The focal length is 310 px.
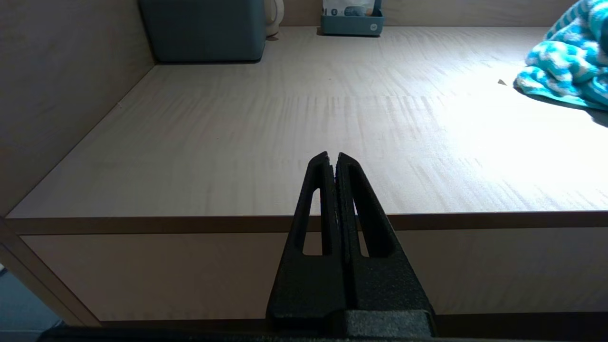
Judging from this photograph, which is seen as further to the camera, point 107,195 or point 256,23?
point 256,23

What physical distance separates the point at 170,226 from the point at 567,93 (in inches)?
16.61

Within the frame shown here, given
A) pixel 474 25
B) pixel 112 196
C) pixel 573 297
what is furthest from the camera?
pixel 474 25

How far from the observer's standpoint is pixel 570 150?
272mm

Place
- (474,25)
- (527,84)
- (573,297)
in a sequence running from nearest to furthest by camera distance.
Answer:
(573,297)
(527,84)
(474,25)

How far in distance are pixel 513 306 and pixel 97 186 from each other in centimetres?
36.7

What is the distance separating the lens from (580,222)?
0.717 feet

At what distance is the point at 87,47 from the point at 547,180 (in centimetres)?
40.8

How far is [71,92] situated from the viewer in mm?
261

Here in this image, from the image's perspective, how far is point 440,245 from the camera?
22.8cm

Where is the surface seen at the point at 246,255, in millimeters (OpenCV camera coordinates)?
(-43, 60, 230)

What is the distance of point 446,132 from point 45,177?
1.116 ft

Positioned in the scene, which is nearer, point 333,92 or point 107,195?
point 107,195

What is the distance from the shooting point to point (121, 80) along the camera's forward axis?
0.330 metres

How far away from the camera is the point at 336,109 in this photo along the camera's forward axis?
1.050 feet

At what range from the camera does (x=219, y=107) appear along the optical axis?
12.65 inches

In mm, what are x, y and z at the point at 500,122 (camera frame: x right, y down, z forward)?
(196, -53, 307)

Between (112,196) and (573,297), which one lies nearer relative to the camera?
(112,196)

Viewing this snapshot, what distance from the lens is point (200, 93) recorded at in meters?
0.343

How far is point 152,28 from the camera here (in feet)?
1.217

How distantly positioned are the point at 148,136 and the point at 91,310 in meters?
0.162

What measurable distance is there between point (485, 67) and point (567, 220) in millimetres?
275

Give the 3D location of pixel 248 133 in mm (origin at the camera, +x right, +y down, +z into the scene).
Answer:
(-52, -39, 285)
